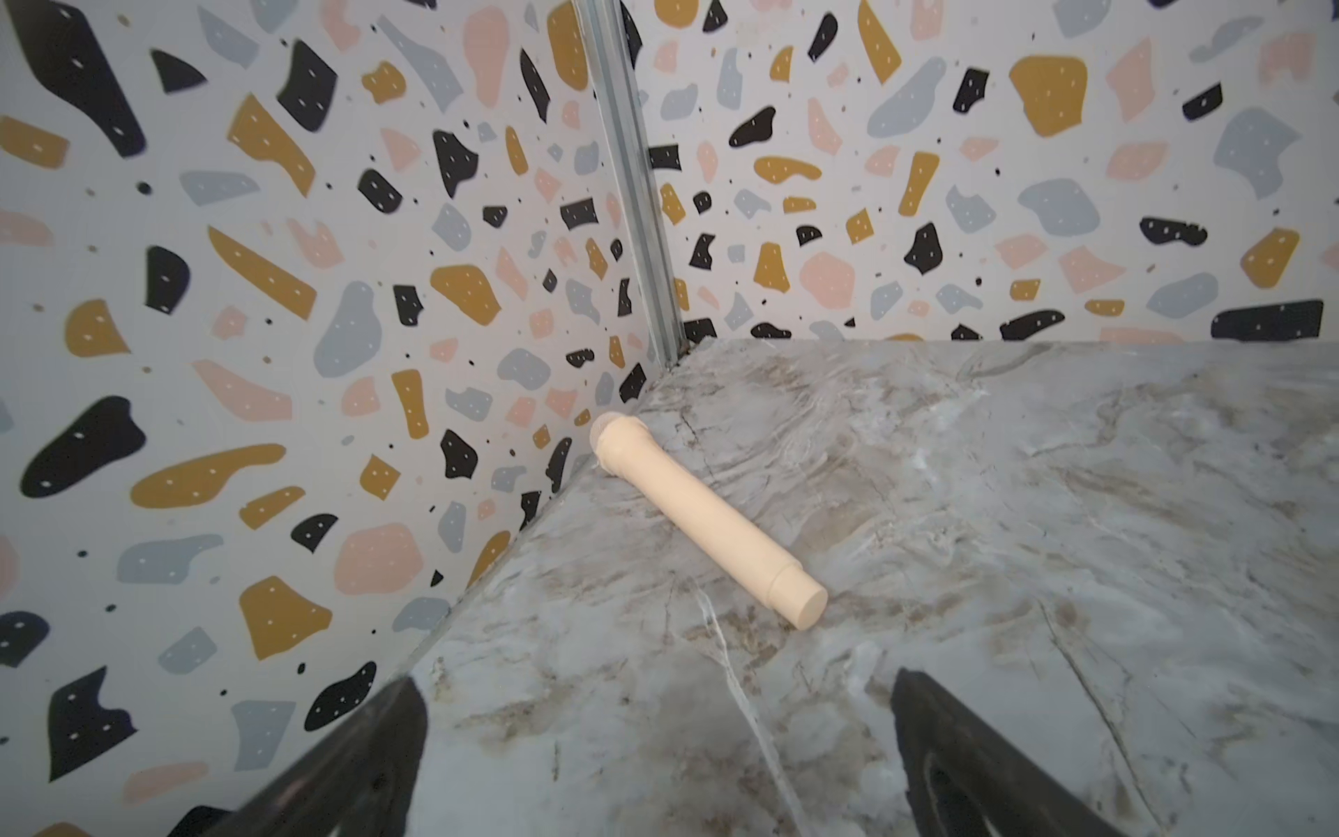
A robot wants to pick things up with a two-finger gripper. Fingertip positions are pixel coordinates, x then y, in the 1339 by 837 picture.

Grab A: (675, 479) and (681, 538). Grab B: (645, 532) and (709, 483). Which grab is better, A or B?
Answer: B

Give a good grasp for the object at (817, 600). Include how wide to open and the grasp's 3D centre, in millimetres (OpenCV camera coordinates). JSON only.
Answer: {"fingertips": [[644, 537], [714, 483]], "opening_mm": 68, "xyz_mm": [15, 47, 343]}

